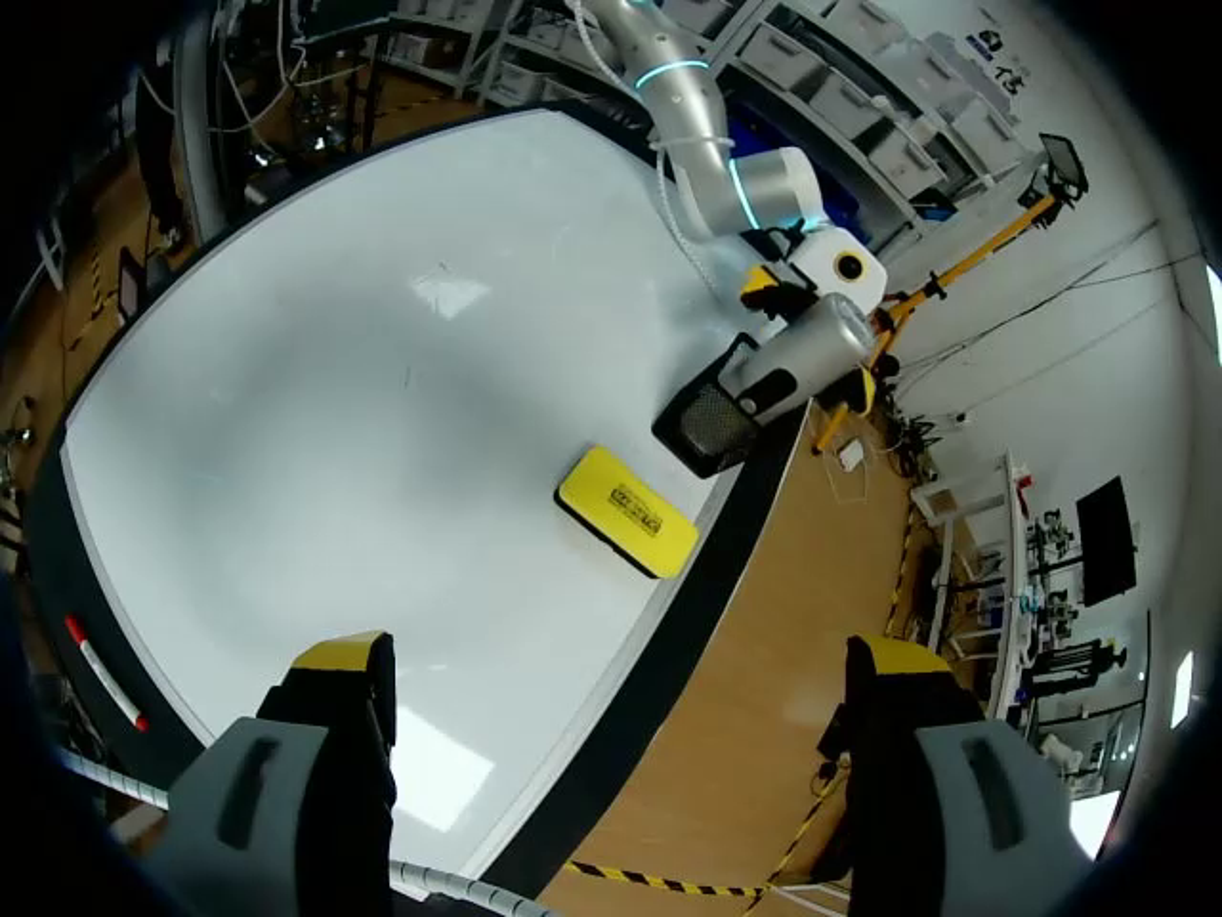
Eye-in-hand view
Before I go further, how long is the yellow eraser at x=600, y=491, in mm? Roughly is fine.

110mm.

